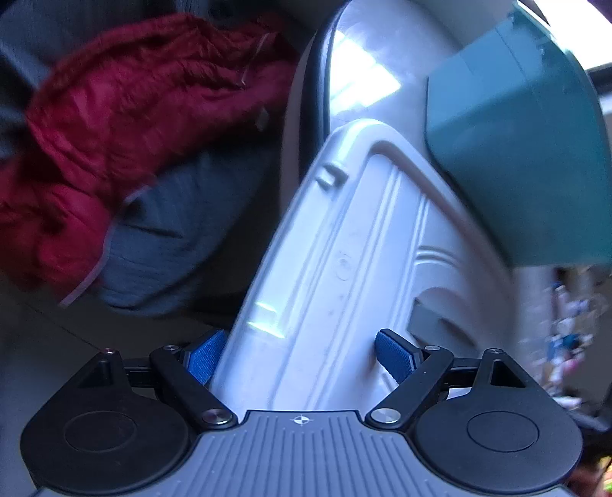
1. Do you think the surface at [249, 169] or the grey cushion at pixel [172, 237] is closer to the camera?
the grey cushion at pixel [172, 237]
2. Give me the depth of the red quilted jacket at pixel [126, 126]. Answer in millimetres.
322 mm
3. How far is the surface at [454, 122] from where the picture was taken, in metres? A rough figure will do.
0.22 m
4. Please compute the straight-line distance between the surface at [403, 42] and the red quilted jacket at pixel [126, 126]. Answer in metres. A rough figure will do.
0.40 m
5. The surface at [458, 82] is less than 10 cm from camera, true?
no
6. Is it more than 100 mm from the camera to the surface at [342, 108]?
yes
